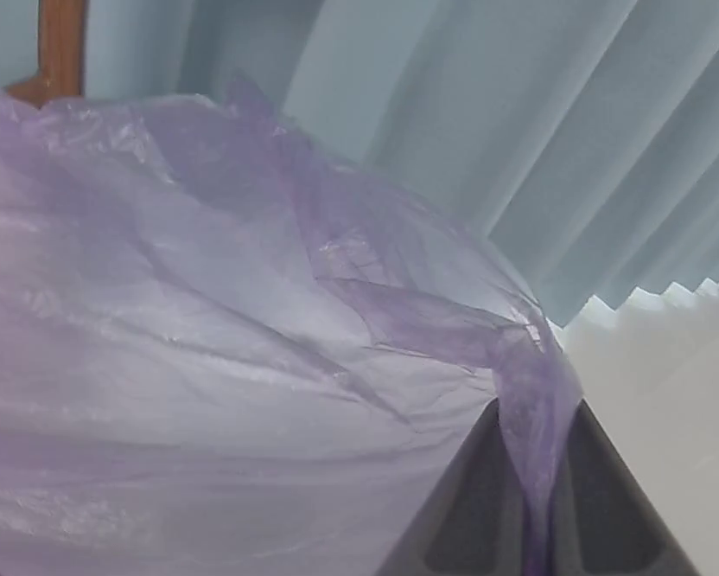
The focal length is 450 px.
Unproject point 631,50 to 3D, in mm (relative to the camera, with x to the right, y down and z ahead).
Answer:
(276, -245, 362)

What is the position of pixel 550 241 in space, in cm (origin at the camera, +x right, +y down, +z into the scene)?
(22.4, -4.9, 50.0)

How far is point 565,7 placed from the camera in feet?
0.902

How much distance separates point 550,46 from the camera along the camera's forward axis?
29.9 centimetres

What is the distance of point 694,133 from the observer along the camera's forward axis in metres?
0.480

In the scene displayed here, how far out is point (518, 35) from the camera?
0.997ft

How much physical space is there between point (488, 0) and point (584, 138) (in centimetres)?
21.9

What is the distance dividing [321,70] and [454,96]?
12.5 centimetres

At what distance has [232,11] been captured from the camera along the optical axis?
268mm

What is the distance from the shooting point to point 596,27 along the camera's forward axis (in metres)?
0.275

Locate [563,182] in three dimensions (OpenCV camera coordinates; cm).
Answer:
(22.1, -11.2, 44.9)

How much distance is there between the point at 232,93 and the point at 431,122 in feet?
0.572

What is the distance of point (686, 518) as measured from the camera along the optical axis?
64.7 cm

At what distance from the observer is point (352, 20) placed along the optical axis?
0.895 feet

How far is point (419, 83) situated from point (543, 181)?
0.637 ft

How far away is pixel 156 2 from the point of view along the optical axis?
257mm
